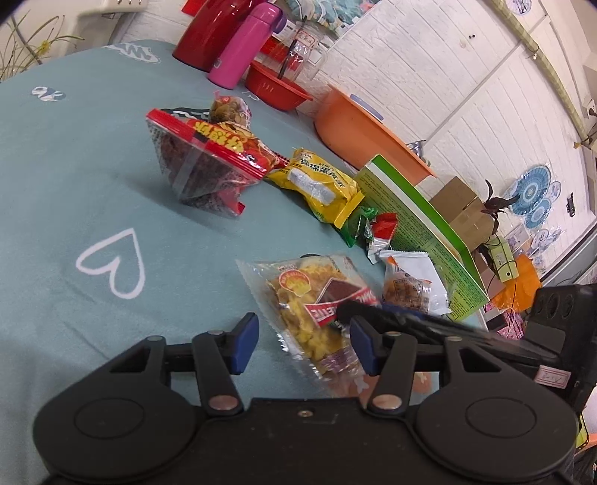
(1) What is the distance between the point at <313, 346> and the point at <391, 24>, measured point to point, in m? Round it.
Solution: ~0.79m
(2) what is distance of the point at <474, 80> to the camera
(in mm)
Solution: ~632mm
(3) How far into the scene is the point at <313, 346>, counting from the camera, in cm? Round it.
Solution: ~15cm
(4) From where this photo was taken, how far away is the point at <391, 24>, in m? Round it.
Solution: ~0.52m
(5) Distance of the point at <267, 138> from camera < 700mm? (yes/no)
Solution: yes
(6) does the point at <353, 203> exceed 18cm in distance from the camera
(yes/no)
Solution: yes
